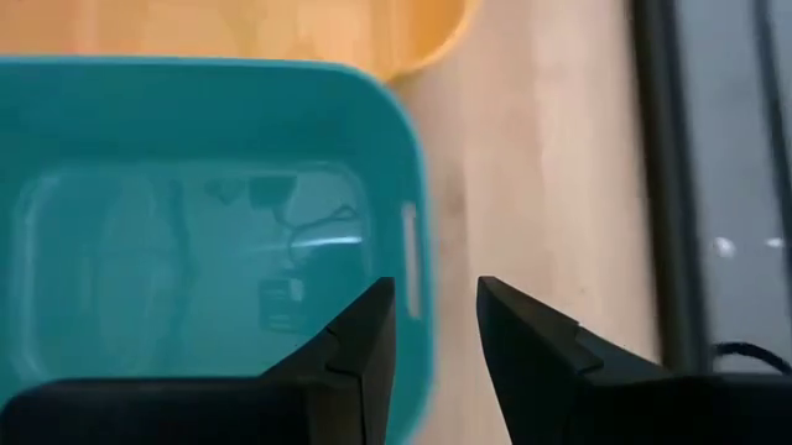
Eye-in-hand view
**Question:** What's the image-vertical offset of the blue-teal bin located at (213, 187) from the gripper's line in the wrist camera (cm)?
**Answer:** up 0.1

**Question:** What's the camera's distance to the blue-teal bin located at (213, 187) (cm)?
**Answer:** 20.8

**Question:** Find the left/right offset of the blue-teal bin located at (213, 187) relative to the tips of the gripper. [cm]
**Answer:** left 10.7

